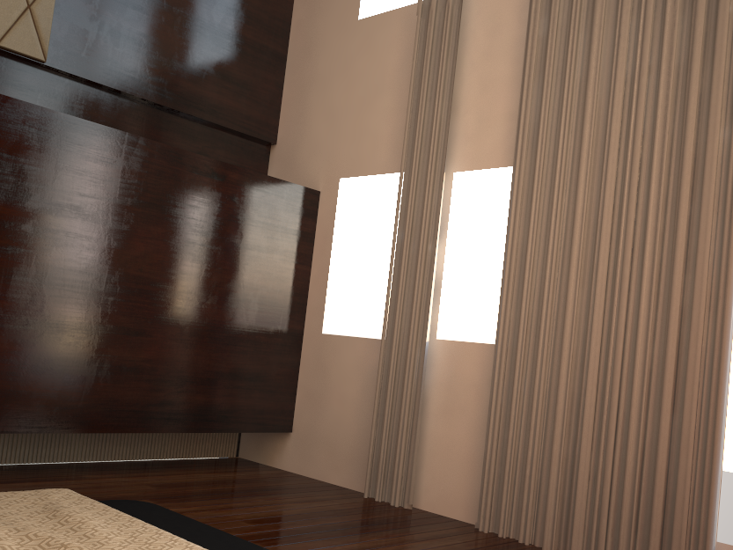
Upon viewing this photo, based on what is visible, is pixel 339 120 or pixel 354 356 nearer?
pixel 354 356

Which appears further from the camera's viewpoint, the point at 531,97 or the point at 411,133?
the point at 411,133

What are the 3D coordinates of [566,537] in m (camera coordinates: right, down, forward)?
(1.04, 1.37, 4.00)

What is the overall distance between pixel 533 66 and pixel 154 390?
300 centimetres

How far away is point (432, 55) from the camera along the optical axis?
5153 millimetres

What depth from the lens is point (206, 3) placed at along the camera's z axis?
228 inches

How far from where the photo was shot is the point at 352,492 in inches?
200

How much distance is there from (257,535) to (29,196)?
2203mm

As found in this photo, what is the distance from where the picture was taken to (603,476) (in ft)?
12.7

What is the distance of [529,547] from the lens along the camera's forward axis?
403cm

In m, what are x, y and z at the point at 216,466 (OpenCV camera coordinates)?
(-1.06, 1.35, 5.50)

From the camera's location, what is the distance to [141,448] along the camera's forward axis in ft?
17.9

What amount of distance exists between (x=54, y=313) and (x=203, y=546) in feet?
8.48

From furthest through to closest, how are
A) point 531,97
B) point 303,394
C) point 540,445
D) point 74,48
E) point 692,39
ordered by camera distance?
1. point 303,394
2. point 74,48
3. point 531,97
4. point 540,445
5. point 692,39

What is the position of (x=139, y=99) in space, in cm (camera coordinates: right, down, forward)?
(-156, -121, 547)

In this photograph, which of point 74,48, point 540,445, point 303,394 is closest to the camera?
point 540,445

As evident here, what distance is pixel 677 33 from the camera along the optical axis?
3.94m

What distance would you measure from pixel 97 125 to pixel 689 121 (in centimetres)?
324

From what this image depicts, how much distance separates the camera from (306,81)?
20.1ft

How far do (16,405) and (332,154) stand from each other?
275 cm

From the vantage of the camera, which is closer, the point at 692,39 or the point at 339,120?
the point at 692,39

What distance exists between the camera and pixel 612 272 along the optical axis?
404 cm

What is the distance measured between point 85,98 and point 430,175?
2328 millimetres
